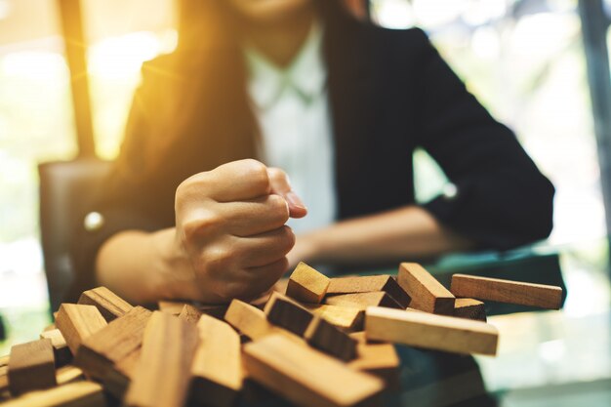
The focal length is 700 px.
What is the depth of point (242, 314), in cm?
41.8
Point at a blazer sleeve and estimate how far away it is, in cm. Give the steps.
Position in the image: (478, 164)
Edge pixels: (420, 31), (523, 242)
Span in the image = √((523 − 420)² + (242 − 31)²) = 235 px
Actual span ≈ 29.4 cm
Distance from the camera = focal length × actual span ÷ span in the image = 700 × 29.4 ÷ 235 = 87.6 cm
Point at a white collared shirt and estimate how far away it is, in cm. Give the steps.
Position in the image: (298, 126)
Edge pixels: (311, 28), (317, 227)
Span in the image = √((317 − 311)² + (227 − 28)²) = 199 px
Actual span ≈ 29.0 cm
Distance from the camera = focal length × actual span ÷ span in the image = 700 × 29.0 ÷ 199 = 102.0 cm
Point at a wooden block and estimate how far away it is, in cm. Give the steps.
Position in the image: (430, 331)
Edge pixels: (365, 321), (497, 341)
Span in the image = √((497 − 365)² + (341 − 321)²) = 134 px
Actual span ≈ 7.5 cm
Distance from the camera = focal length × actual span ÷ span in the image = 700 × 7.5 ÷ 134 = 39.2 cm
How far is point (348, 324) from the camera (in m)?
0.413
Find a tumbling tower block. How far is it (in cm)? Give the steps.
Position in the image: (507, 291)
Edge pixels: (452, 283), (561, 299)
Span in the image = √((561 − 452)² + (299 − 283)²) = 110 px
Actual span ≈ 7.3 cm
Distance from the camera = focal length × actual span ÷ span in the image = 700 × 7.3 ÷ 110 = 46.5 cm
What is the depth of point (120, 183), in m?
0.858
